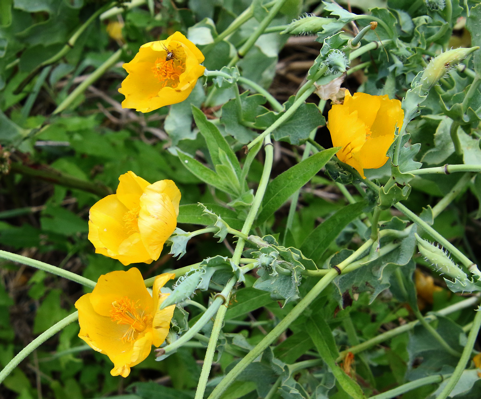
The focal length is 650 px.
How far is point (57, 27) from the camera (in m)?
0.613
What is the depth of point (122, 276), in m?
0.420
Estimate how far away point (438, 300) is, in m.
0.605
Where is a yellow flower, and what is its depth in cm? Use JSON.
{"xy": [124, 318], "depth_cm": 42.7}
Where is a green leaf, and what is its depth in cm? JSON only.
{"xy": [292, 182], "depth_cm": 44.6}
